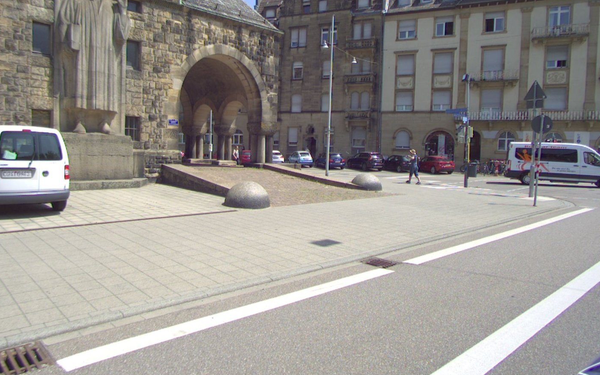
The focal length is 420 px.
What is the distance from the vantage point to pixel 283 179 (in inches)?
686

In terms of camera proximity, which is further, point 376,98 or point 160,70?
point 376,98

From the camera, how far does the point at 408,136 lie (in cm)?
4445

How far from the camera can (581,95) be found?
130 feet

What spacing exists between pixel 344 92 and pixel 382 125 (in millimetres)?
5293

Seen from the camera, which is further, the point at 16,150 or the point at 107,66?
the point at 107,66

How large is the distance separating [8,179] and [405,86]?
41630 millimetres

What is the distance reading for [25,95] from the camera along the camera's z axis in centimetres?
1218

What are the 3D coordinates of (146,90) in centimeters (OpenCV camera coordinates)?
(-571, -347, 1513)

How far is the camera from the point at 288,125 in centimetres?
4829

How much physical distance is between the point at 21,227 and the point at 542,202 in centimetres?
1547

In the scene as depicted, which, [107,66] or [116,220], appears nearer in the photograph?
[116,220]

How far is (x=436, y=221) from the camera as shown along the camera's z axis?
414 inches

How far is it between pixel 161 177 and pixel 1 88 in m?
6.01

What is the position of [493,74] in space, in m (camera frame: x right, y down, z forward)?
(17.69, -10.11, 41.04)

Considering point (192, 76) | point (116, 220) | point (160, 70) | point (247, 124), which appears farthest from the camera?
point (192, 76)

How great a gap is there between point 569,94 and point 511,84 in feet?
14.9

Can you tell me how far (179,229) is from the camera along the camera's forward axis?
307 inches

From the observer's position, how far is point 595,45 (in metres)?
39.0

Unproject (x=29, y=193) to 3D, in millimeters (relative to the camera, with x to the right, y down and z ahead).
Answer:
(-5425, 136, 7981)

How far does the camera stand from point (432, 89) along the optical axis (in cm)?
4329

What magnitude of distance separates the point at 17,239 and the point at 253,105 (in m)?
14.4

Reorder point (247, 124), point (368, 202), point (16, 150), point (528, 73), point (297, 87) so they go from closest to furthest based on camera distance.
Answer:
point (16, 150) < point (368, 202) < point (247, 124) < point (528, 73) < point (297, 87)
